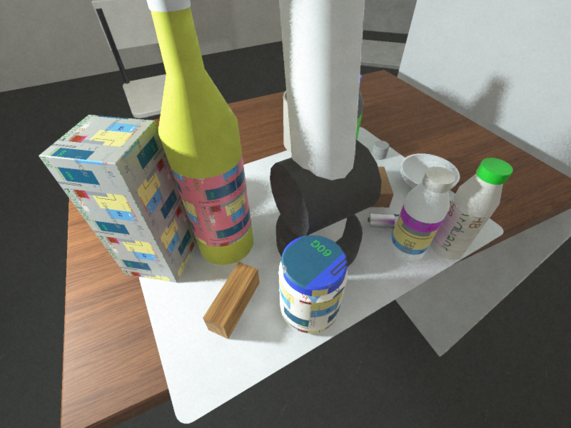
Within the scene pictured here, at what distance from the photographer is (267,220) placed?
0.46 metres

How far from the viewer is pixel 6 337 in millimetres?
1198

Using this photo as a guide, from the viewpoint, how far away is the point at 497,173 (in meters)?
0.31

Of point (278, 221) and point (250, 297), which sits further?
point (278, 221)

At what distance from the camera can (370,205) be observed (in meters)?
0.35

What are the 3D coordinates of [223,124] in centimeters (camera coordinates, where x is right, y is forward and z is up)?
(-5.7, 27.6, 8.1)

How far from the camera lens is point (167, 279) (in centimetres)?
38.4

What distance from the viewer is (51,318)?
1.25 metres

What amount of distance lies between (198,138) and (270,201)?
0.23m

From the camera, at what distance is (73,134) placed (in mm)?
279

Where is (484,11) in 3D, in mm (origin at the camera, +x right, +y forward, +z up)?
(412, 625, 418)

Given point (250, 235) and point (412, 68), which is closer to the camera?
point (250, 235)

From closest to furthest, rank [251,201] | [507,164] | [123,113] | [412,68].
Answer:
1. [507,164]
2. [251,201]
3. [412,68]
4. [123,113]

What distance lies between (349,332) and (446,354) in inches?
14.32

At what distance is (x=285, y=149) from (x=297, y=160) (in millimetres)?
283

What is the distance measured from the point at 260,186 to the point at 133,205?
252 mm

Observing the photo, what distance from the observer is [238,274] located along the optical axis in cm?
35.8
